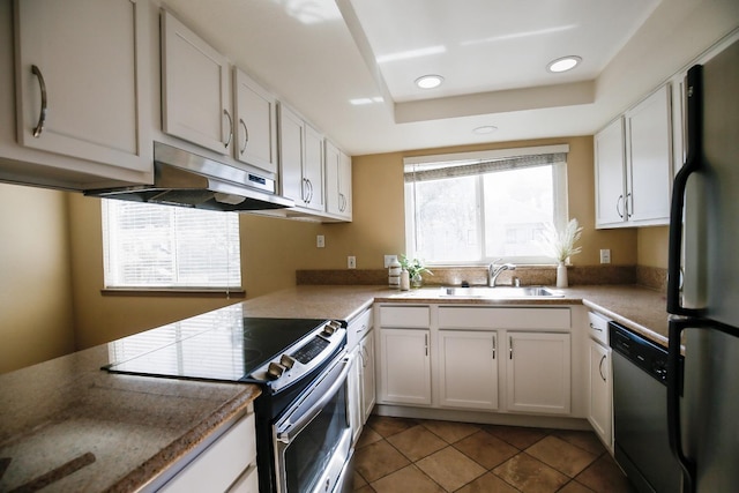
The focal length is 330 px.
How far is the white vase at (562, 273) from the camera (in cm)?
258.4
